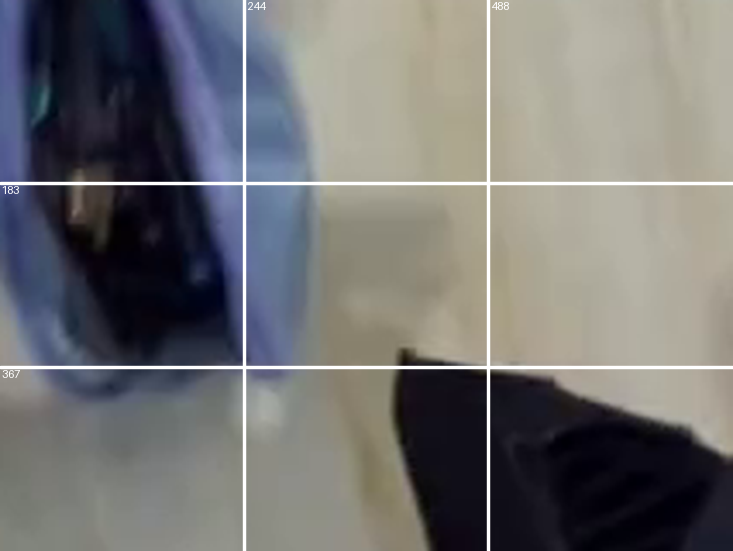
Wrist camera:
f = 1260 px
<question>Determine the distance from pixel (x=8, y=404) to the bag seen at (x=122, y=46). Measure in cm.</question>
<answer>12.8 centimetres</answer>
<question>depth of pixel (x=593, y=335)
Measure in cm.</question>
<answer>46.2 centimetres</answer>
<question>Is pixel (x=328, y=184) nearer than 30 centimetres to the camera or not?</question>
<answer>no</answer>
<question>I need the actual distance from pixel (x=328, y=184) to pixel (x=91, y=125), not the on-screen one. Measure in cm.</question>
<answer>9.0 centimetres</answer>
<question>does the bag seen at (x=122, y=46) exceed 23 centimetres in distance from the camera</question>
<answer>yes</answer>
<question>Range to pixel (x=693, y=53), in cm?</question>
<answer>46.2 centimetres</answer>
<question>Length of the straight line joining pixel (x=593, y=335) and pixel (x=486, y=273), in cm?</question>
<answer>4.4 centimetres</answer>
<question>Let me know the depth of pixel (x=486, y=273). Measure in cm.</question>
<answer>45.0 centimetres</answer>
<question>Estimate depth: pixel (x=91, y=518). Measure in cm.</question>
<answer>42.2 centimetres</answer>
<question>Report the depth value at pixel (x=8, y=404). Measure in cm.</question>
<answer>41.1 centimetres</answer>
